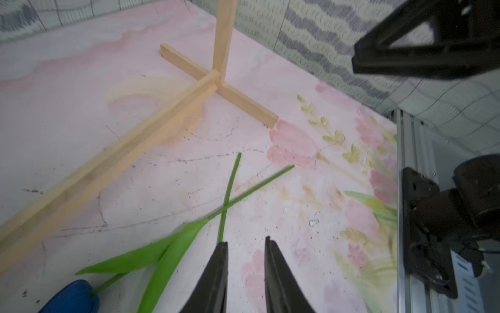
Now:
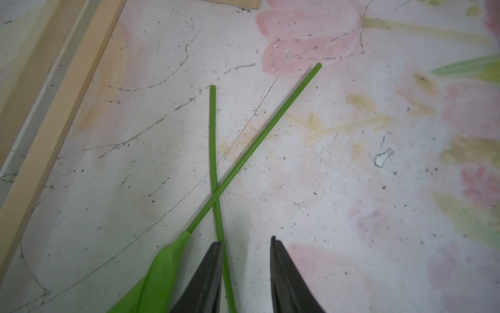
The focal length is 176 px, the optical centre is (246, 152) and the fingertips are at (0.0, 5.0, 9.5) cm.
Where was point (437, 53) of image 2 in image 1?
[347, 183]
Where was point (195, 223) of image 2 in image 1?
[209, 218]
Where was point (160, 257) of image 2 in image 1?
[186, 231]
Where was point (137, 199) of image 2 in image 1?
[181, 193]
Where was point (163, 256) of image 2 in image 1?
[189, 231]
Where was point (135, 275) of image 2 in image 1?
[164, 234]
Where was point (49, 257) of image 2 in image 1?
[116, 205]
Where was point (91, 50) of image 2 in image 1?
[188, 111]
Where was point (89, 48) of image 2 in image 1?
[188, 110]
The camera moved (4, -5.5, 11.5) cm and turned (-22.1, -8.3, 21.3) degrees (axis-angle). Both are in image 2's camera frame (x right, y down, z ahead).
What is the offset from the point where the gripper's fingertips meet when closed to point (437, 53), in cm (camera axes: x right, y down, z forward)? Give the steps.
Match in image 1: (347, 183)
Lens distortion: small
With the camera's turn undone = (347, 183) rotated by (22.1, 8.3, -21.3) degrees = (382, 64)
Disparity in x = 382 − 437 = -55 px
Pixels from centre = 382 − 246 = 136 px
Depth = (focal length × move right − pixels from centre × move ahead) ÷ disparity = (176 × 4 − 136 × 11.5) ÷ (-55) = (704 − 1564) ÷ (-55) = -860 ÷ (-55) = 15.6 cm
Right of the camera ≈ 17.1 cm
Down from the camera ≈ -8.3 cm
Offset = (right, down, depth) − fingertips = (17.1, -8.3, 15.6) − (0.0, 5.0, 9.5) = (17.1, -13.3, 6.1) cm
Is that point where the fingertips would close? no
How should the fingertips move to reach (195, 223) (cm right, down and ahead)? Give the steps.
Match in image 1: (209, 218)
Lens distortion: small
With the camera's turn undone = (209, 218) rotated by (22.1, 8.3, -21.3) degrees = (249, 152)
Disparity in y = 152 − 223 = -71 px
Pixels from centre = 152 − 152 = 0 px
Depth = (focal length × move down − pixels from centre × move ahead) ÷ disparity = (176 × (-5.5) − 0 × 11.5) ÷ (-71) = (-968 − 0) ÷ (-71) = -968 ÷ (-71) = 13.6 cm
Right of the camera ≈ -3.9 cm
Down from the camera ≈ 5.2 cm
Offset = (right, down, depth) − fingertips = (-3.9, 5.2, 13.6) − (0.0, 5.0, 9.5) = (-3.9, 0.2, 4.1) cm
Is that point where the fingertips would close? no
